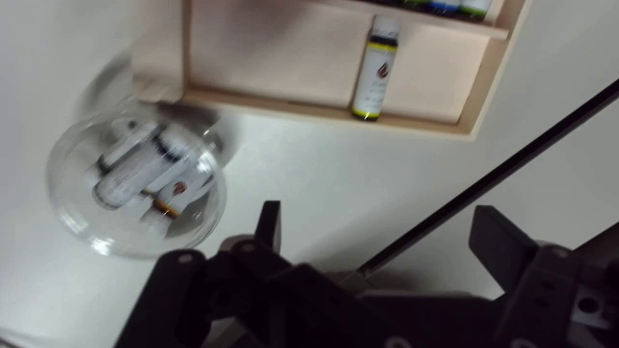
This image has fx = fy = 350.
Depth reading at the lone bottle at column 375, row 77? In millimeters, please. Number only.
281

I need to know which of the spot at column 39, row 271 and the spot at column 214, row 205 is farther from the camera.
spot at column 39, row 271

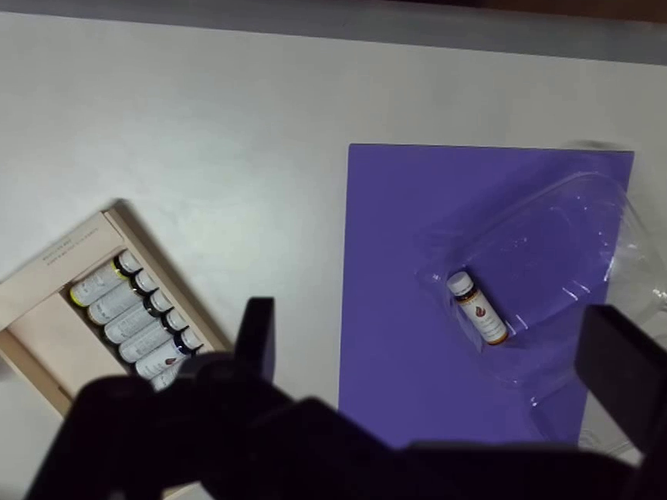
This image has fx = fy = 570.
Depth reading at the spot at column 661, row 72? In millimeters, please. Number only.
504

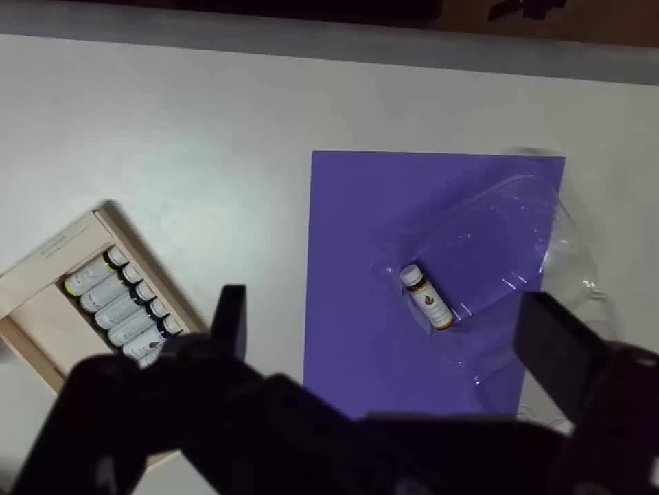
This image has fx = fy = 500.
Depth reading at the white cap at column 410, row 276? In millimeters, please. Number only.
532

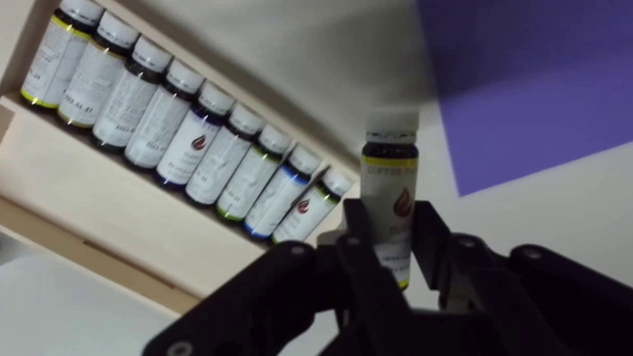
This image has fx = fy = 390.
Depth reading at the spot at column 430, row 354? In millimeters, please. Number only.
74

